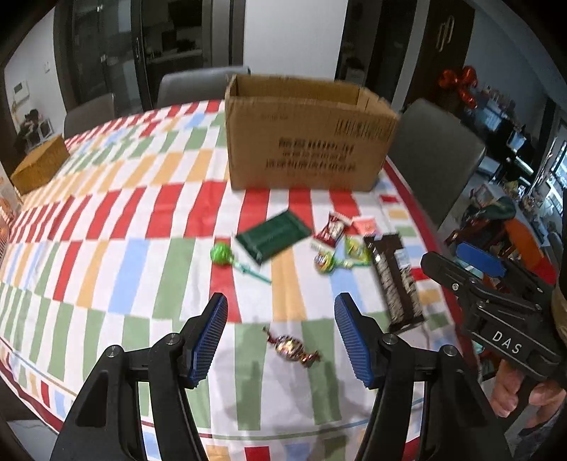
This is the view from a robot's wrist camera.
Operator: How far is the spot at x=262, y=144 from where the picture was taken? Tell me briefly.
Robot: It's 25.3 cm away.
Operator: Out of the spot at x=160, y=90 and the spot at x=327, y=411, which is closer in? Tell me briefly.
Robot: The closer one is the spot at x=327, y=411.
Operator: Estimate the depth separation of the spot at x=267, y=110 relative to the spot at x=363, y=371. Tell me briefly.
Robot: Depth difference is 14.5 cm.
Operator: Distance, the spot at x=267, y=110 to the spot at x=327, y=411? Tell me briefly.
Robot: approx 32.0 cm
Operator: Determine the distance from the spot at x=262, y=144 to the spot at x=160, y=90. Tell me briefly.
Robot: Best guess: 70.5 cm.
